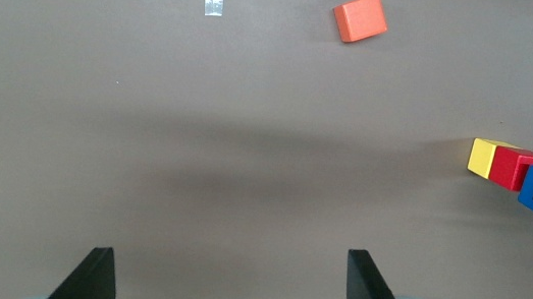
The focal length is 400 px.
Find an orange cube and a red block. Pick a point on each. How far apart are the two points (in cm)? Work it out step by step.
Orange cube: pixel (361, 17), depth ≈ 50.8 cm
Red block: pixel (511, 163), depth ≈ 50.0 cm
Offset across the image ≈ 26.7 cm
Depth offset = 50.8 - 50.0 = 0.8 cm
Straight-line distance = √(offset across the image² + depth offset²) = √(26.7² + 0.8²) = 26.7 cm
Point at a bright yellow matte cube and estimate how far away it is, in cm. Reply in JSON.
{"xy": [483, 150], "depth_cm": 56.0}
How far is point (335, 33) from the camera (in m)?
0.55
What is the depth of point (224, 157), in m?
0.57
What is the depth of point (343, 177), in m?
0.59
